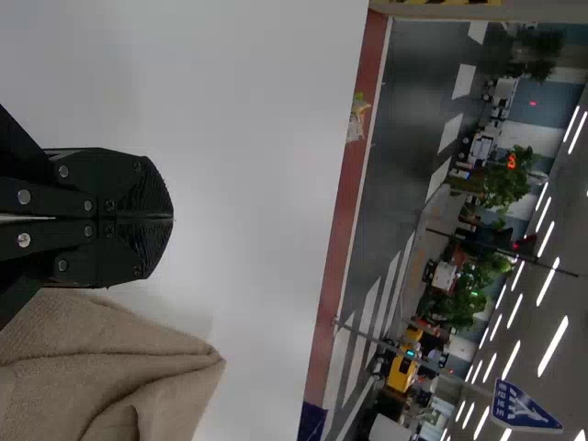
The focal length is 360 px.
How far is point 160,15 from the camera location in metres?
0.24

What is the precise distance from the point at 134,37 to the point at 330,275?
3.12m

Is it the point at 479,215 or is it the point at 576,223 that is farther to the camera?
the point at 479,215

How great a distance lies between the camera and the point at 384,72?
9.610ft

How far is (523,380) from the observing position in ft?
22.43

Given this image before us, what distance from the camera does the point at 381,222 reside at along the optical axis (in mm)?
4316

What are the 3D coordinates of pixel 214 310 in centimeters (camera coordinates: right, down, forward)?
(-8.5, 10.1, 39.1)

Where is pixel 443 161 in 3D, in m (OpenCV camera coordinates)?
(2.921, -1.088, 7.011)

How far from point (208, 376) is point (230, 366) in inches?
2.77

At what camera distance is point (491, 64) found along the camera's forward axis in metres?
8.98

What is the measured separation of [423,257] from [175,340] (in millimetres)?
8380

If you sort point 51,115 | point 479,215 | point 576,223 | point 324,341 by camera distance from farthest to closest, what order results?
point 479,215
point 576,223
point 324,341
point 51,115

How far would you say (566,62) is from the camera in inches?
444.85

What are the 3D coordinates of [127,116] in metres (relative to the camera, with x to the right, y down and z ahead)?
(-0.110, -0.067, 0.238)

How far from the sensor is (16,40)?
0.580 feet

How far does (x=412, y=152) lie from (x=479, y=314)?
814.8 cm

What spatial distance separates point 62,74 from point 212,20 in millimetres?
123

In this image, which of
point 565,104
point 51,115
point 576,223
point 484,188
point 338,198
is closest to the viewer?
point 51,115

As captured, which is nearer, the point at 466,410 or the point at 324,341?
the point at 324,341

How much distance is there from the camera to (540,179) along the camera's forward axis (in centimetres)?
1057.4

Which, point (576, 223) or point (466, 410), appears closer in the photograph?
point (576, 223)

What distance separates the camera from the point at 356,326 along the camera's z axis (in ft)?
15.69

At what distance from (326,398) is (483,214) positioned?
296.63 inches
